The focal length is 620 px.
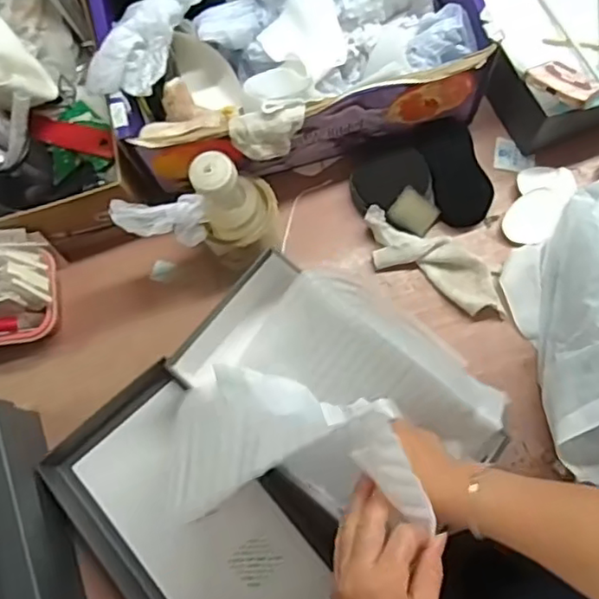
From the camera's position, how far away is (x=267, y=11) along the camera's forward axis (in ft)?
2.258

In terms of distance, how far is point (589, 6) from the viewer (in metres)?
0.723

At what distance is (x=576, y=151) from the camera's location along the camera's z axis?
2.632 feet

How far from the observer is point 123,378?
2.374 ft

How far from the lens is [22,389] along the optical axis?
0.724m

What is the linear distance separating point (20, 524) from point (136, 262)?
0.285 meters

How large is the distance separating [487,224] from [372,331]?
22.9cm

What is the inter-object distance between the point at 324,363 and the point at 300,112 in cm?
25.4

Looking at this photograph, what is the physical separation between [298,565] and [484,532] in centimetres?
22.9

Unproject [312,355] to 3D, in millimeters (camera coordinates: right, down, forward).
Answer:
(17, 53, 637)

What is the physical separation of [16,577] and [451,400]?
1.337ft

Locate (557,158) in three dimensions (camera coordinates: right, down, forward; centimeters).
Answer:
(35.6, -19.5, 80.0)

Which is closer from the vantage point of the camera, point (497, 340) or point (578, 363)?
point (578, 363)

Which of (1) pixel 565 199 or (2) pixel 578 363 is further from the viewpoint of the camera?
(1) pixel 565 199

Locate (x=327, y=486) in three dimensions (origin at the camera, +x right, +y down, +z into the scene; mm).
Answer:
(30, 166, 580)

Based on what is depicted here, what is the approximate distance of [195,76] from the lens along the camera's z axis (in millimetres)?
703

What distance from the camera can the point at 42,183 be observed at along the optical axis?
73.0cm

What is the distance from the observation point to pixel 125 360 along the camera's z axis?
724 millimetres

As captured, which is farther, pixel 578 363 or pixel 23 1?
pixel 23 1

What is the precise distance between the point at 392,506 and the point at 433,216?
0.353 meters

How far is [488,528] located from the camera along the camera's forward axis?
46.9 cm
